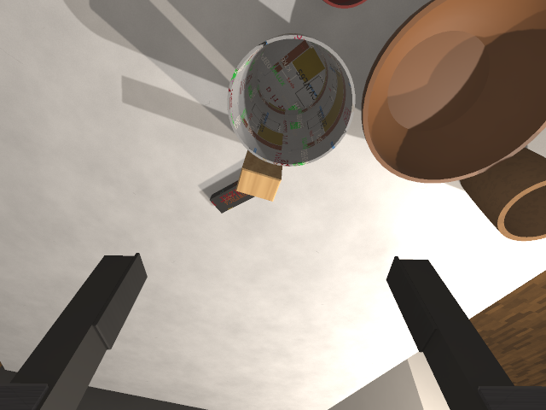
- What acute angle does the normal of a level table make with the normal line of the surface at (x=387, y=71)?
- 40°
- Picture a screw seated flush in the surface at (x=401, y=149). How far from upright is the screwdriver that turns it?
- 51°
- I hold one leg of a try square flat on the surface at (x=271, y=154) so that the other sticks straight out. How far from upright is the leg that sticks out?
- 88°
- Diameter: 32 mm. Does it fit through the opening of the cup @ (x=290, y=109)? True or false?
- true
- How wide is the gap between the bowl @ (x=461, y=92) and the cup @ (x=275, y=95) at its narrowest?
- 18 mm
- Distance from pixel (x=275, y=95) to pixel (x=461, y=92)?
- 142 mm
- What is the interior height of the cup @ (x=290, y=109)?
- 86 mm
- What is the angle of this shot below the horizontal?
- 53°
